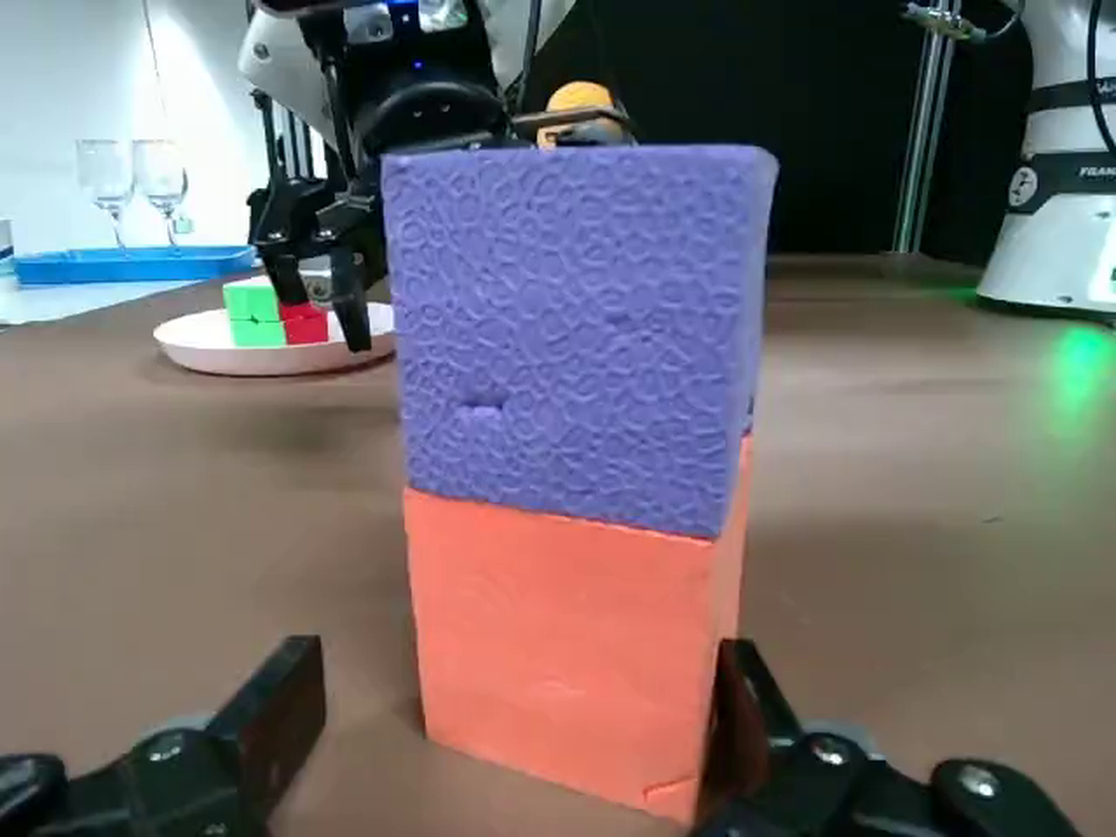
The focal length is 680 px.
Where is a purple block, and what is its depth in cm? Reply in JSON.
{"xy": [579, 286], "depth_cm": 10.5}
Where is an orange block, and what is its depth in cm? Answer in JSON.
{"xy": [571, 632], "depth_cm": 12.7}
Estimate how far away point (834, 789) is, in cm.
8.7
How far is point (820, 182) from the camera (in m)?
1.28
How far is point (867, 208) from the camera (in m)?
1.29
